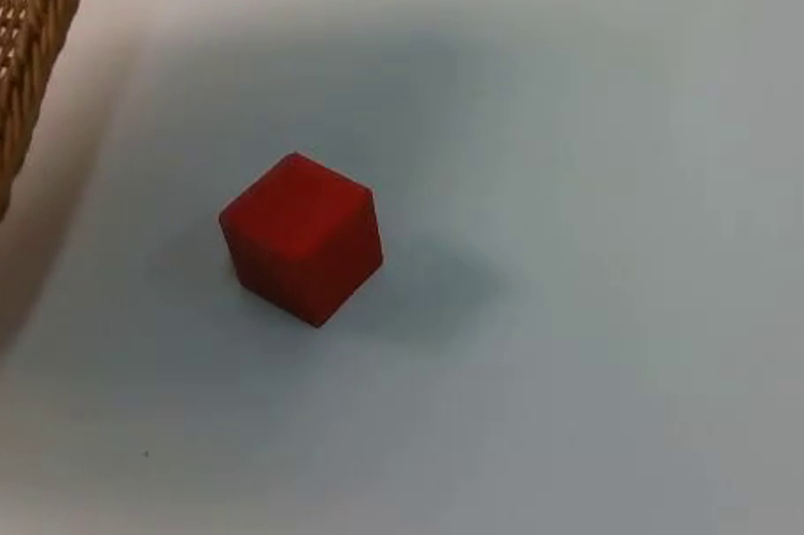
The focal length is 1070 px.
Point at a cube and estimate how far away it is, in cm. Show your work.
Pixel: (304, 239)
Edge pixels: (253, 184), (358, 289)
Span in pixels = √((358 − 253)² + (289 − 184)²) = 148 px
Real span ≈ 6.8 cm
Distance = focal length × real span ÷ span in pixels = 1070 × 6.8 ÷ 148 = 49.2 cm
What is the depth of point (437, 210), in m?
0.542
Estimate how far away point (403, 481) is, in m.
0.441
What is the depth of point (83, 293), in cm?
51.4
